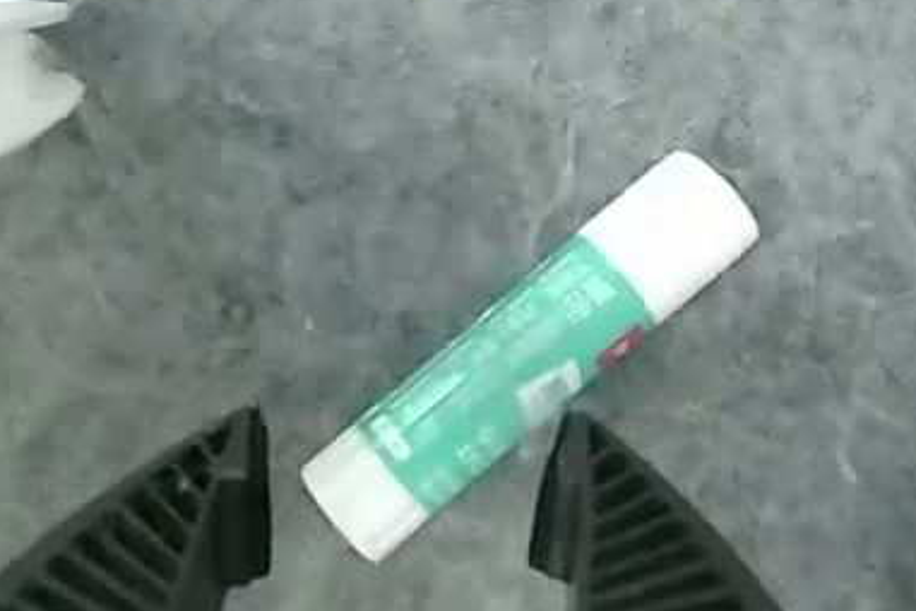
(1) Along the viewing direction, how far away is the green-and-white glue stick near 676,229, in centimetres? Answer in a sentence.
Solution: The green-and-white glue stick near 676,229 is at a depth of 16.9 cm.
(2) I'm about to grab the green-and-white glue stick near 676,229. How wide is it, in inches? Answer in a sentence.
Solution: The green-and-white glue stick near 676,229 is approximately 0.7 in in width.
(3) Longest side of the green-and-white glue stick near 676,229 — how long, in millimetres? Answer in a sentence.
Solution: Taking its longest dimension, the green-and-white glue stick near 676,229 measures about 81 mm.
